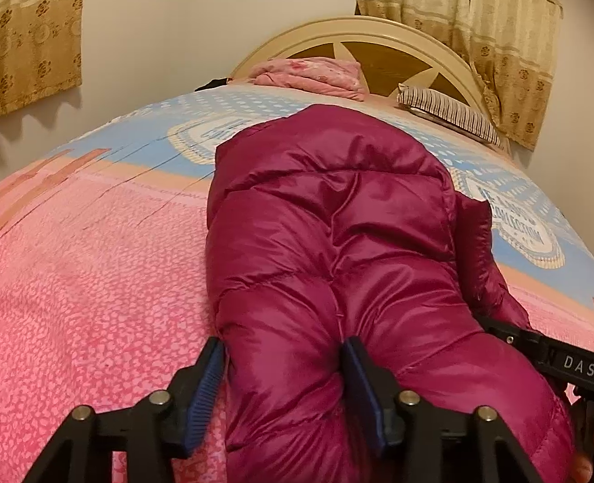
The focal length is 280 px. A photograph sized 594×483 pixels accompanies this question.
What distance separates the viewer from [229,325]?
0.115 meters

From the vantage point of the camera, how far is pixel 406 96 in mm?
1210

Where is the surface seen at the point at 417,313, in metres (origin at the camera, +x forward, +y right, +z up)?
(0.119, 0.057, -0.032)

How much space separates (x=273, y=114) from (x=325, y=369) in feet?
2.228

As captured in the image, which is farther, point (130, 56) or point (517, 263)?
point (130, 56)

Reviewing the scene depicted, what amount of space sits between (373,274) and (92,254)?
0.732ft

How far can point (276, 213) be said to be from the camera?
0.145m

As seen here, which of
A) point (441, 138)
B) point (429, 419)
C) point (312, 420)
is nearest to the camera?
point (429, 419)

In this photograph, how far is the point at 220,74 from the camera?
5.373ft

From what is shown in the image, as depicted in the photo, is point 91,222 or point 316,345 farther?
point 91,222

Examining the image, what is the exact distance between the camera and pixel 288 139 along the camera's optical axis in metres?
0.173

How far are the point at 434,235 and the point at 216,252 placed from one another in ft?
0.397

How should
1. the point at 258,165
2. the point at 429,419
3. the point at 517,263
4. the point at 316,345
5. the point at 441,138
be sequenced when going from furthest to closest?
the point at 441,138, the point at 517,263, the point at 258,165, the point at 316,345, the point at 429,419

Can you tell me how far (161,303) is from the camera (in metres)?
0.171

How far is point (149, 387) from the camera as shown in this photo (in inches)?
4.75

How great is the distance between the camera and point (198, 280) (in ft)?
0.639

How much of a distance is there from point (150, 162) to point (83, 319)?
0.280 metres

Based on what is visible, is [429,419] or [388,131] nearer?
[429,419]

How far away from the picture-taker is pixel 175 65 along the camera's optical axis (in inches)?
62.83

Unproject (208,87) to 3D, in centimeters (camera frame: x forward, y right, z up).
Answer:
(154.1, -54.7, 100.2)

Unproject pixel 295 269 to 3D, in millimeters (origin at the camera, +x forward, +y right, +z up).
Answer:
(129, -1, -13)

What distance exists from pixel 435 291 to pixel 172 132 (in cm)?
52.9

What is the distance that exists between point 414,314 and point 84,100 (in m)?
1.664
